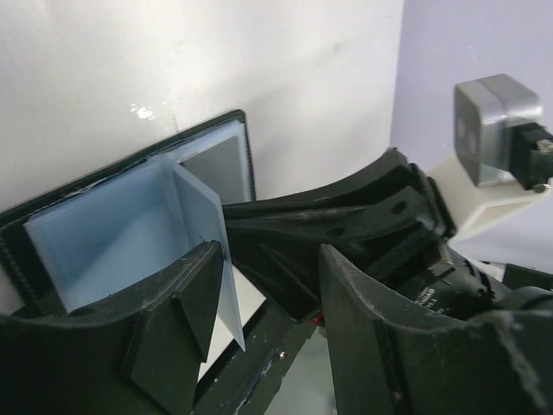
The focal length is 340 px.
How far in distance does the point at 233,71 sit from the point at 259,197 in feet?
0.330

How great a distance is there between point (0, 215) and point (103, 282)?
0.052 metres

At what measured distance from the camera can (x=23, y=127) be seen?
0.404 feet

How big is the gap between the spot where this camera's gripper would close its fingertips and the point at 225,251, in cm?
2.6

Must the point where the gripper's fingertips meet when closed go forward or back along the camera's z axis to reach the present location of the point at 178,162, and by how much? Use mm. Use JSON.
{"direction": "forward", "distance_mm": 32}

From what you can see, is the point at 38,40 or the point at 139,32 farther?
the point at 139,32

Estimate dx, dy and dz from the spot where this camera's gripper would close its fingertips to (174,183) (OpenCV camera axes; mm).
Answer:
(-53, -31, 32)

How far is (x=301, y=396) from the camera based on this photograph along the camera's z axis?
19.69 inches

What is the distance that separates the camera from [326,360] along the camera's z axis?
1.901 feet

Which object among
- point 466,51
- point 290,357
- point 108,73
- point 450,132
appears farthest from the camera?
point 450,132

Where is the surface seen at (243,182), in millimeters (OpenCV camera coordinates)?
(-26, -20, 237)

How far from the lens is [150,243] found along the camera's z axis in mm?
177

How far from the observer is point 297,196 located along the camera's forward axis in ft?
0.667

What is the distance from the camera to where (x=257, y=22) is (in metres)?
0.228

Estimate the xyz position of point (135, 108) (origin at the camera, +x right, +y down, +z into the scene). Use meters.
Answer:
(-0.070, -0.049, 0.161)

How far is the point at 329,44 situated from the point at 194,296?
1.008ft

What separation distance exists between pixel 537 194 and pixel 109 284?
198mm

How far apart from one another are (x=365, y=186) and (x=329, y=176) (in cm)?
22.1

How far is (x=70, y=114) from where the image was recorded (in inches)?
5.36

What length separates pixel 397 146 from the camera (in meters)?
0.690

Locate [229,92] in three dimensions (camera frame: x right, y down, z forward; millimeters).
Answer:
(-33, -77, 218)

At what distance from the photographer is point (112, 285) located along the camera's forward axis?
162 mm

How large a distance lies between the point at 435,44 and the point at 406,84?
0.078 m

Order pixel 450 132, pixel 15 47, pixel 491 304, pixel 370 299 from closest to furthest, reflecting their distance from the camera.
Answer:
pixel 370 299, pixel 15 47, pixel 491 304, pixel 450 132

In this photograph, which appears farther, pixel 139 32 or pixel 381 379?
pixel 139 32

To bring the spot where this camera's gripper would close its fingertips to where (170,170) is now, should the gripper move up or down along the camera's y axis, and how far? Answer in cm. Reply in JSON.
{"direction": "up", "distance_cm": 3.7}

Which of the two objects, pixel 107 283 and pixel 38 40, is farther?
pixel 107 283
